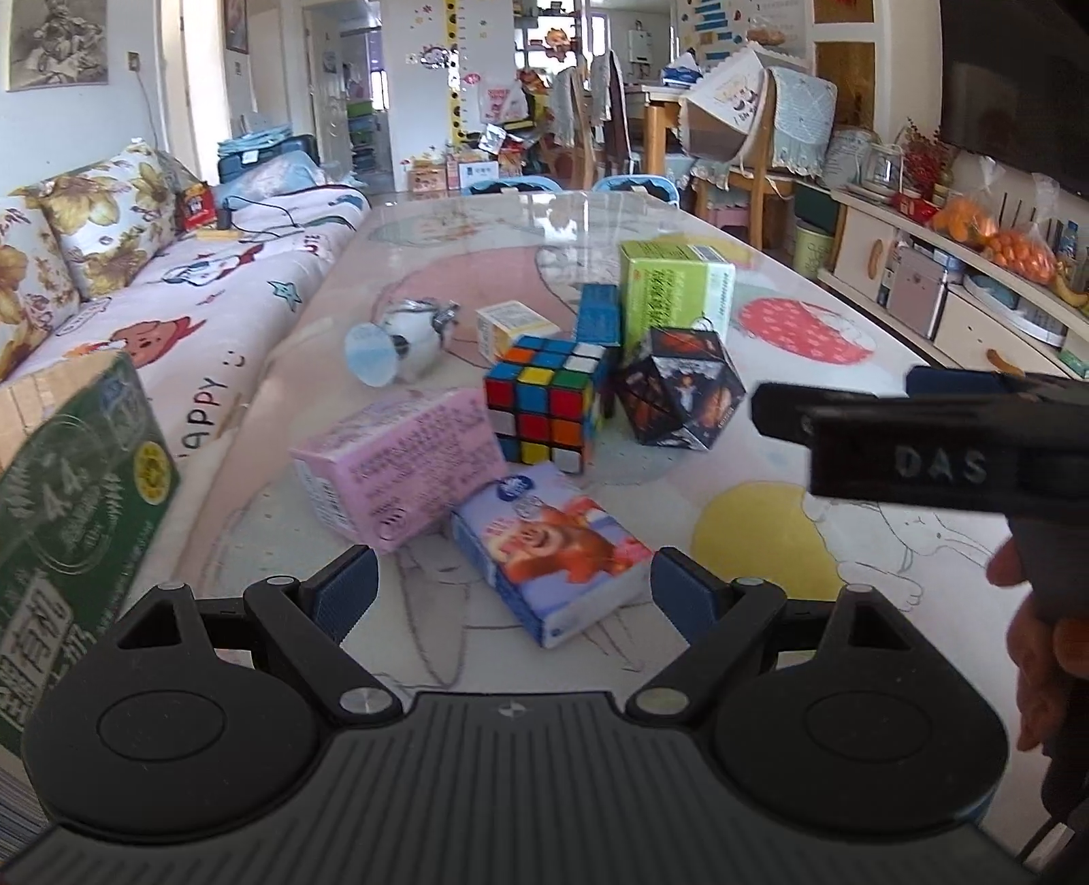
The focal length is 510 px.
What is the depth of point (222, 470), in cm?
26.9
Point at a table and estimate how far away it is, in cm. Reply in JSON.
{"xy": [783, 490], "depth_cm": 23.7}
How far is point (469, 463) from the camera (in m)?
0.20
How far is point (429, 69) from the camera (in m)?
3.29
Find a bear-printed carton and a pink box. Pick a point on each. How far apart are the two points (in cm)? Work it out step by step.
Bear-printed carton: at (551, 551), depth ≈ 18.4 cm
Pink box: at (401, 462), depth ≈ 18.5 cm
Offset across the image ≈ 6.5 cm
Depth offset = 18.5 - 18.4 = 0.1 cm
Distance = √(offset across the image² + depth offset²) = √(6.5² + 0.1²) = 6.5 cm
